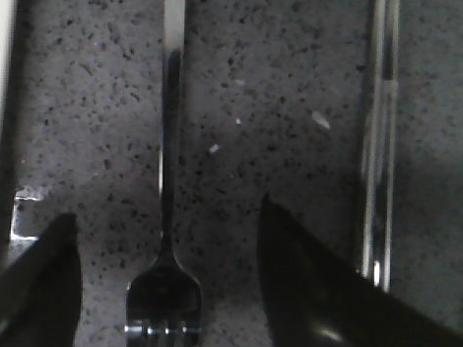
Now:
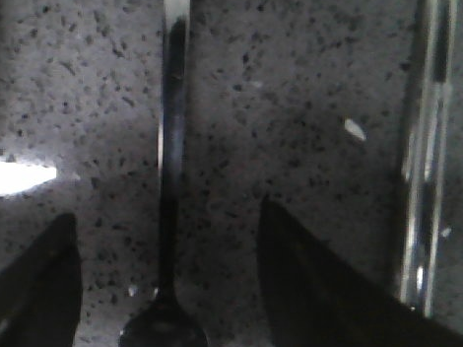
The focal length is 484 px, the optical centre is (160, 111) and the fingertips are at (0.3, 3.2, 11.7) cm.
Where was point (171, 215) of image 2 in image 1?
[170, 191]
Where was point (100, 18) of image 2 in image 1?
[113, 29]
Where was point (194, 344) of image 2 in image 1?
[190, 303]
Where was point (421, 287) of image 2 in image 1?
[380, 255]
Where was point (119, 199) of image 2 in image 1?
[127, 178]
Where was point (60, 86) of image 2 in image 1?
[80, 84]
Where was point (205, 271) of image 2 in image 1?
[199, 239]
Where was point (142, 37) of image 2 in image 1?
[146, 44]
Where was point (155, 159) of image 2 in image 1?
[157, 144]
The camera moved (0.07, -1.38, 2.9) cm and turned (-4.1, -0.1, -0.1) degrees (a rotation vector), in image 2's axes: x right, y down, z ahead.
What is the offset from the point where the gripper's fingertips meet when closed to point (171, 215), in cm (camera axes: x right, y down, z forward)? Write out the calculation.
Match in image 1: (170, 191)
Lens distortion: small
Without the rotation = (170, 191) rotated by (4.1, 0.1, 0.1) degrees = (171, 156)
Disparity in y = 156 - 215 = -59 px
Pixels from centre = 156 - 111 = 45 px
Depth = (focal length × move down - pixels from centre × move ahead) / disparity = (484 × (-1.38) - 45 × 2.9) / (-59) = (-667.92 - 130.5) / (-59) = -798.42 / (-59) = 13.5 cm
Right of the camera = (x - centre x) × depth / focal length = (171 - 160) × 13.5 / 484 = 0.3 cm
Down from the camera = (y - centre y) × depth / focal length = (215 - 111) × 13.5 / 484 = 2.9 cm
Offset = (right, down, depth) - fingertips = (0.3, 2.9, 13.5) - (0.3, 3.2, 11.7) = (0.0, -0.3, 1.8) cm
Would the fingertips close on that exact spot? no
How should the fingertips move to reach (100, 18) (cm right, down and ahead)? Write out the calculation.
Match in image 1: (113, 29)
Lens distortion: small
Without the rotation = (113, 29) rotated by (4.1, 0.1, 0.1) degrees = (113, -7)
Disparity in y = -7 - 18 = -25 px
Pixels from centre = -7 - 111 = -118 px
Depth = (focal length × move down - pixels from centre × move ahead) / disparity = (484 × (-1.38) - (-118) × 2.9) / (-25) = (-667.92 - (-342.2)) / (-25) = -325.72 / (-25) = 13.0 cm
Right of the camera = (x - centre x) × depth / focal length = (100 - 160) × 13.0 / 484 = -1.6 cm
Down from the camera = (y - centre y) × depth / focal length = (18 - 111) × 13.0 / 484 = -2.5 cm
Offset = (right, down, depth) - fingertips = (-1.6, -2.5, 13.0) - (0.3, 3.2, 11.7) = (-1.9, -5.7, 1.3) cm
Would the fingertips close on that exact spot? no
